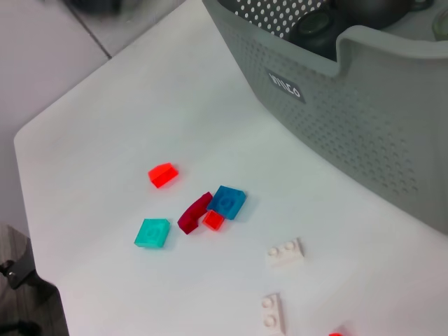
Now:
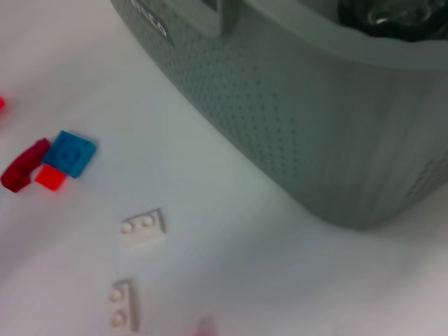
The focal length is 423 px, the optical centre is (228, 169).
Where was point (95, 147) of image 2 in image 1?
[245, 195]
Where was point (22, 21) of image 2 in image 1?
[188, 116]
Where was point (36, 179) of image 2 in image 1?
[203, 223]
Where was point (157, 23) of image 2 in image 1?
[293, 89]
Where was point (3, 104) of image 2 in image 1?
[176, 173]
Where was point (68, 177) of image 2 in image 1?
[226, 219]
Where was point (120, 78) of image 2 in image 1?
[262, 144]
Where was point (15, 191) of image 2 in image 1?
[187, 233]
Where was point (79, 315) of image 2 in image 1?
[238, 322]
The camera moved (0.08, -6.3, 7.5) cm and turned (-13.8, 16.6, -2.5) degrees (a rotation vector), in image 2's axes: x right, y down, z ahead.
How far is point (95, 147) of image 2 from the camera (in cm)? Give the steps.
Same point in image 1: (245, 195)
Lens distortion: small
With the camera's turn undone = (245, 195) rotated by (13.8, -16.6, 2.5) degrees = (120, 89)
Shift in y = 89 − 147 = -58 px
Pixels from centre = 89 − 169 = -80 px
Depth = (focal length × move down − pixels from centre × move ahead) / shift = (423 × (-6.3) − (-80) × 7.5) / (-58) = (-2664.9 − (-600)) / (-58) = -2064.9 / (-58) = 35.6 cm
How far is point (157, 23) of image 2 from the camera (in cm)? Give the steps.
Same point in image 1: (293, 89)
Lens distortion: small
With the camera's turn undone = (293, 89) rotated by (13.8, -16.6, 2.5) degrees = (175, -24)
Shift in y = -24 − 23 = -47 px
Pixels from centre = -24 − 169 = -193 px
Depth = (focal length × move down − pixels from centre × move ahead) / shift = (423 × (-6.3) − (-193) × 7.5) / (-47) = (-2664.9 − (-1447.5)) / (-47) = -1217.4 / (-47) = 25.9 cm
